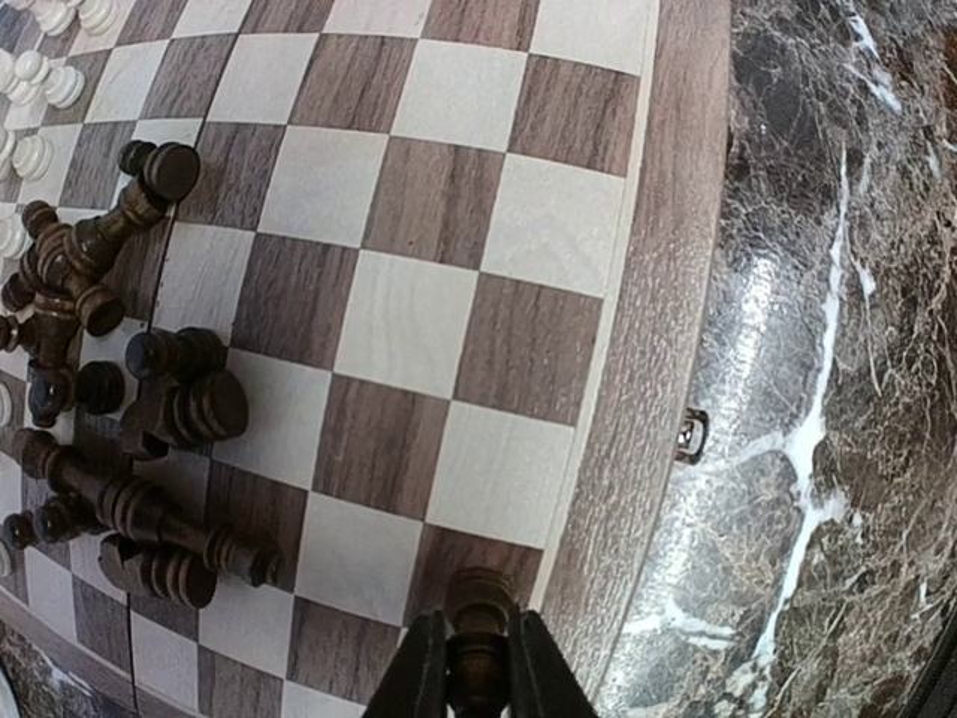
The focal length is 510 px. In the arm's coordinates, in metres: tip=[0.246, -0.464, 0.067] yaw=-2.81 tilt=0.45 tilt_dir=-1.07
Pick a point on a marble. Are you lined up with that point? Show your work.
Marble: pixel (799, 582)
Going straight down, the gripper lands at: (484, 595)
Error right in the picture ≈ 0.102 m
Error up in the picture ≈ -0.019 m (measured parallel to the ground, though from here the point appears above the landing spot)
Picture right, in the arm's axes = (cos(yaw), sin(yaw)) = (cos(-2.81), sin(-2.81)) = (-0.946, -0.326)
Picture up, in the arm's axes = (-sin(yaw), cos(yaw)) = (0.326, -0.946)
Move = error right × picture right + error up × picture up = 0.102 × (-0.946, -0.326) + (-0.019) × (0.326, -0.946) = (-0.103, -0.015) m
New position = tip + move = (0.246, -0.464) + (-0.103, -0.015) = (0.143, -0.479) m
Distance to move = √((-0.103)² + (-0.015)²) = 0.104 m
Lined up (within 0.02 m)? 0.104 ≥ 0.02, so no
